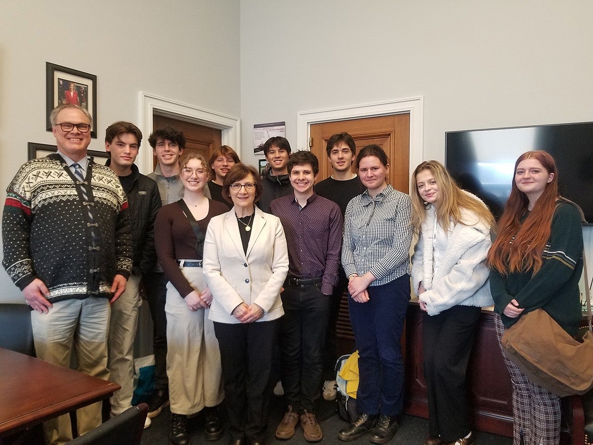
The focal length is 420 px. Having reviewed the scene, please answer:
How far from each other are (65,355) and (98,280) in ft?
1.16

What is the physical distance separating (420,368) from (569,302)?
97 centimetres

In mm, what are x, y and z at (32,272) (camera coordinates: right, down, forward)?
(-1120, 213, 1765)

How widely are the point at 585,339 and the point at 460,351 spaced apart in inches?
20.5

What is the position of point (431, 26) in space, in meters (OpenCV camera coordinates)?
(1.04, -1.51, 3.21)

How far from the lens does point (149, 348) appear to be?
2660mm

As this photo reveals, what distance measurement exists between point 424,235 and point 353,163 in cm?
89

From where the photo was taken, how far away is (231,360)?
6.60 ft

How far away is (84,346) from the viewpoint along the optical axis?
1924 mm

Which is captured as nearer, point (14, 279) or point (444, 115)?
point (14, 279)

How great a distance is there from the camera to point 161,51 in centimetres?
322

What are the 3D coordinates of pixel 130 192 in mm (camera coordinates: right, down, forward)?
(-922, -166, 2303)

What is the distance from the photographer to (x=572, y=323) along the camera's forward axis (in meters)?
1.71

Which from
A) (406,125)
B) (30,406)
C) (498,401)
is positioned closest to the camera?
(30,406)

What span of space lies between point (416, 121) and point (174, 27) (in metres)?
2.07

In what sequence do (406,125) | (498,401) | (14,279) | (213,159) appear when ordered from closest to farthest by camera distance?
1. (14,279)
2. (498,401)
3. (213,159)
4. (406,125)

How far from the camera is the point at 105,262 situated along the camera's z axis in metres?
1.90

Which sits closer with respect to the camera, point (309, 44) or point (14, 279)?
point (14, 279)

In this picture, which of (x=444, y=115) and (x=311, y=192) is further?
(x=444, y=115)

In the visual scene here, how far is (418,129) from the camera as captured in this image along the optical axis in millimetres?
3287

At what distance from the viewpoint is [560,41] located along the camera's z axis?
2.78m

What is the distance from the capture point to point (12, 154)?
2314mm

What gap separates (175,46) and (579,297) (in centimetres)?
320
